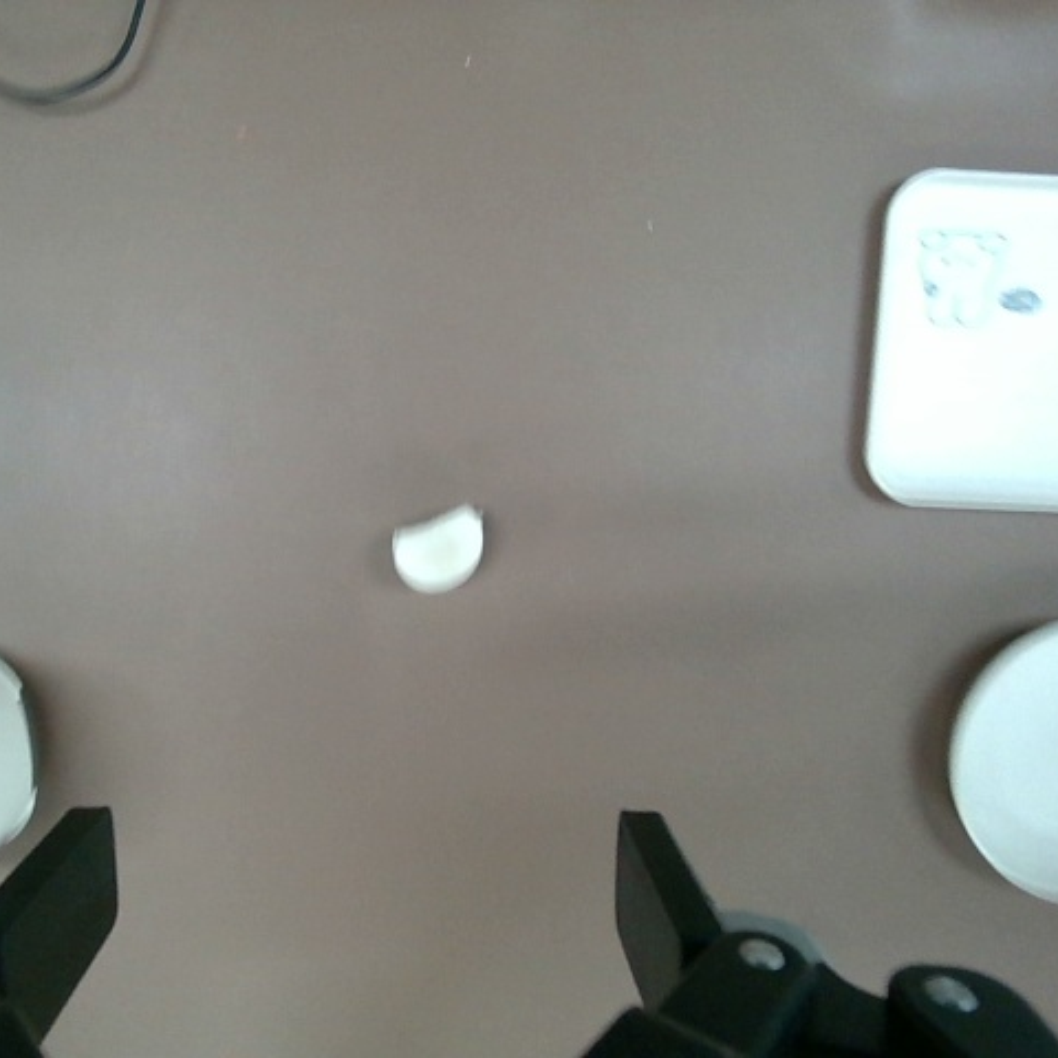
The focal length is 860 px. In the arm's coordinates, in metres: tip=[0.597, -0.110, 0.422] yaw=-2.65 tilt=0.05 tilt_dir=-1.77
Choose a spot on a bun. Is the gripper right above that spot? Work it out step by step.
Bun: pixel (441, 549)
Going straight down, the gripper lands at: (386, 598)
Offset right in the picture ≈ 0.038 m
Offset up in the picture ≈ 0.034 m
Picture right, in the arm's axes = (cos(yaw), sin(yaw)) = (cos(-2.65), sin(-2.65)) = (-0.882, -0.472)
Picture up, in the arm's axes = (-sin(yaw), cos(yaw)) = (0.472, -0.882)
Move = offset right · picture right + offset up · picture up = 0.038 · (-0.882, -0.472) + 0.034 · (0.472, -0.882) = (-0.017, -0.048) m
New position = tip + move = (0.597, -0.110) + (-0.017, -0.048) = (0.580, -0.158) m
Distance to move = √((-0.017)² + (-0.048)²) = 0.051 m
Lined up (within 0.02 m)? 0.051 ≥ 0.02, so no
